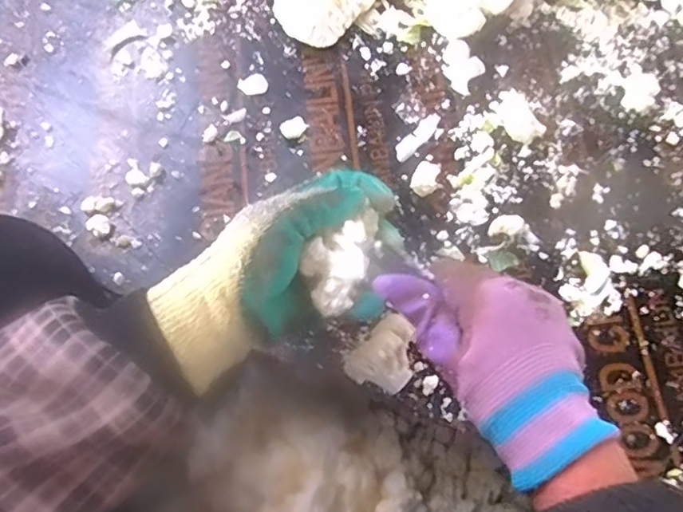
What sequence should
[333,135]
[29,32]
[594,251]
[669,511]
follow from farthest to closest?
[29,32]
[333,135]
[594,251]
[669,511]

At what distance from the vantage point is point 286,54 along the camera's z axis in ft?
1.762

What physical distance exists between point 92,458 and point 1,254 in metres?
0.185

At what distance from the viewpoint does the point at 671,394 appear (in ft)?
1.365

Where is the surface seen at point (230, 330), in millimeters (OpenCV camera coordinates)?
(-66, 44, 335)

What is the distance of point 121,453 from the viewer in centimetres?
31.5

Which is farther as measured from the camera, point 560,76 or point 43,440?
point 560,76

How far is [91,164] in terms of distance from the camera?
0.500 metres

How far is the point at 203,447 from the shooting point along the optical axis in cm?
59.0

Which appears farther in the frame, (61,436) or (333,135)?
(333,135)

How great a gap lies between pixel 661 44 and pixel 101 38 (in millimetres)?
533

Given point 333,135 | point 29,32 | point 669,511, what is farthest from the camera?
point 29,32

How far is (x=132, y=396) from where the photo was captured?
0.973 feet

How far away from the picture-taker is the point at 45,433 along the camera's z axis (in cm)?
28.3

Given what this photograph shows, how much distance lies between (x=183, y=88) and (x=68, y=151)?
0.117m

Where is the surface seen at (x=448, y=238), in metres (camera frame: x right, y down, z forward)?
(0.087, -0.015, 0.463)

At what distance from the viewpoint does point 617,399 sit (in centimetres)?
41.7

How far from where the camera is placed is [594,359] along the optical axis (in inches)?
16.84

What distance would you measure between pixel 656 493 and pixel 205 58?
1.604 ft

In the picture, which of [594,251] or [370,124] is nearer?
[594,251]

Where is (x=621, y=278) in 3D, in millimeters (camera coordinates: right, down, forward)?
(220, 18, 447)

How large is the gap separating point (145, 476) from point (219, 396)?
111 mm

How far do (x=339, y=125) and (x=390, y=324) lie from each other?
196mm
